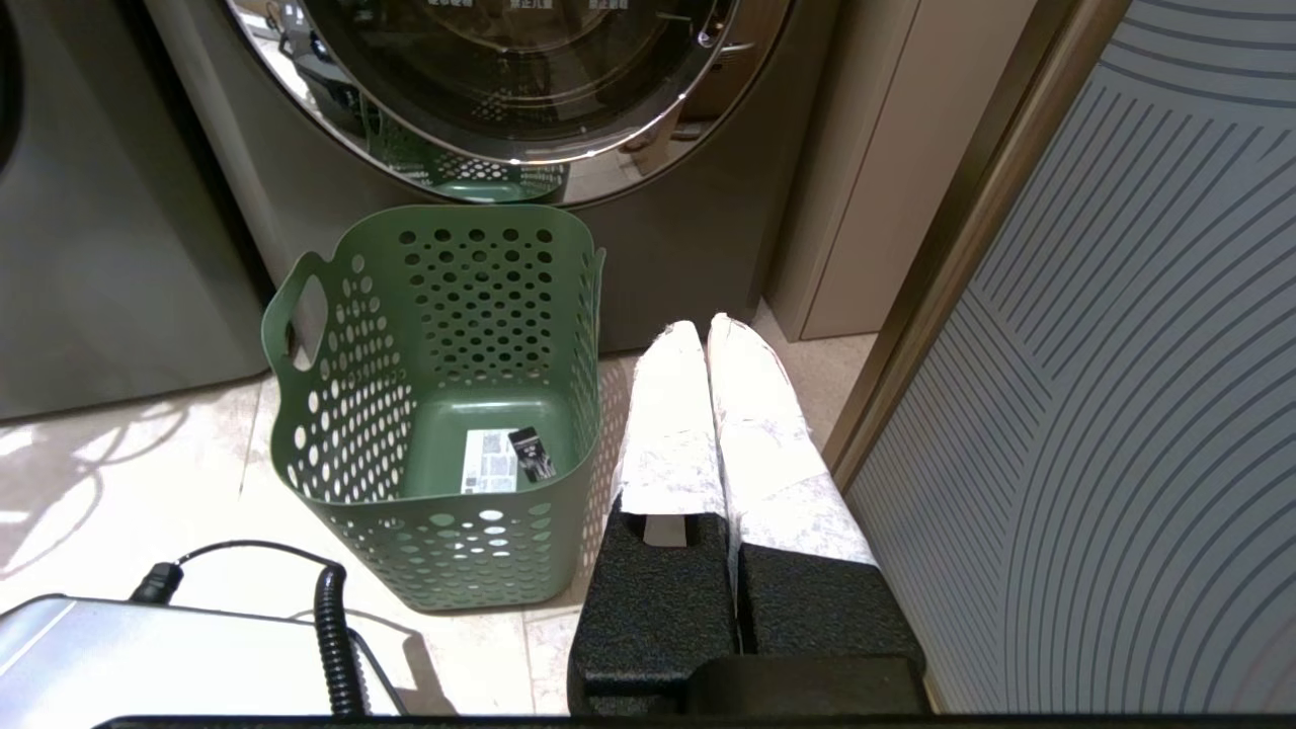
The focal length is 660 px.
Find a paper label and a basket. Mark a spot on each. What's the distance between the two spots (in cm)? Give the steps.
Paper label: at (490, 461), depth ≈ 87.2 cm
Basket: at (435, 406), depth ≈ 90.9 cm
Difference in the image plane ≈ 11.1 cm
Depth difference = 90.9 - 87.2 = 3.7 cm
Distance = √(difference in the image plane² + depth difference²) = √(11.1² + 3.7²) = 11.7 cm
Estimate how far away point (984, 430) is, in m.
0.497
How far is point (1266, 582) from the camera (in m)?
0.338
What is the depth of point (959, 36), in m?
0.710
